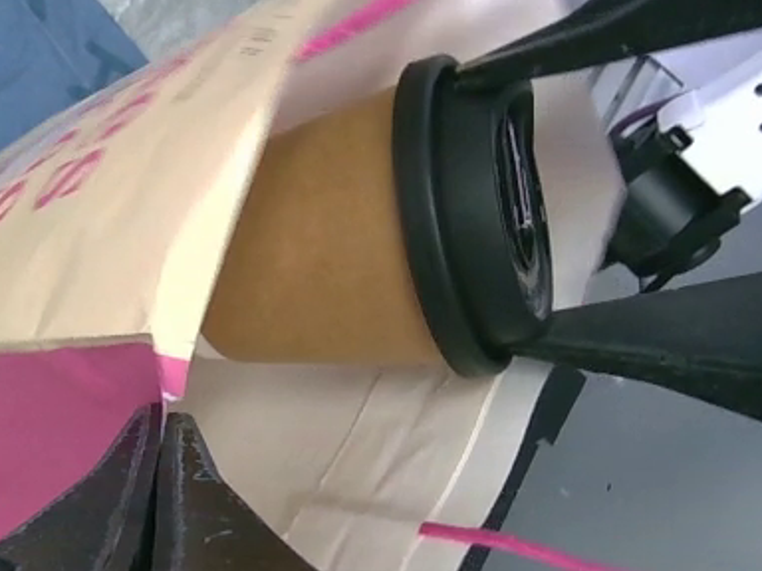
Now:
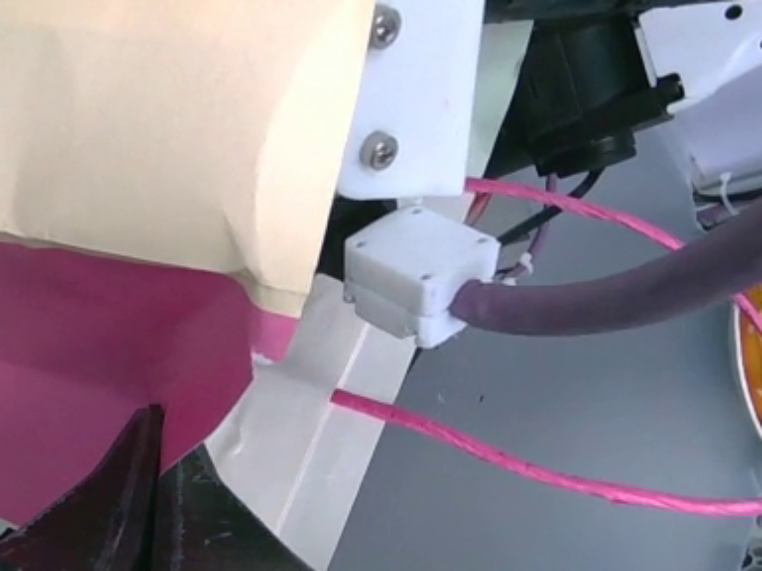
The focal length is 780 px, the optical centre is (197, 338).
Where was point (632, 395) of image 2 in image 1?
out of view
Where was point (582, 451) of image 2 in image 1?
[735, 526]
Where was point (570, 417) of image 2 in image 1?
[714, 494]
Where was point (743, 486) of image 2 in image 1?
out of view
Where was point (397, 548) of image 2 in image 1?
out of view
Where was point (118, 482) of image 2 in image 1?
on the gripper
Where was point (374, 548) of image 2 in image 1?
out of view
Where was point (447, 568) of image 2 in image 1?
out of view
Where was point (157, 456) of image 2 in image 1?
on the gripper
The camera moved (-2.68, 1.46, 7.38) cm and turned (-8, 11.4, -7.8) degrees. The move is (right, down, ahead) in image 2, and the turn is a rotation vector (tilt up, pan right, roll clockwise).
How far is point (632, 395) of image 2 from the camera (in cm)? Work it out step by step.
In image 1: out of view, so can't triangulate
Estimated depth ≈ 60.3 cm
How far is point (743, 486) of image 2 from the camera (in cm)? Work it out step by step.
In image 1: out of view, so can't triangulate
Estimated depth ≈ 67.7 cm
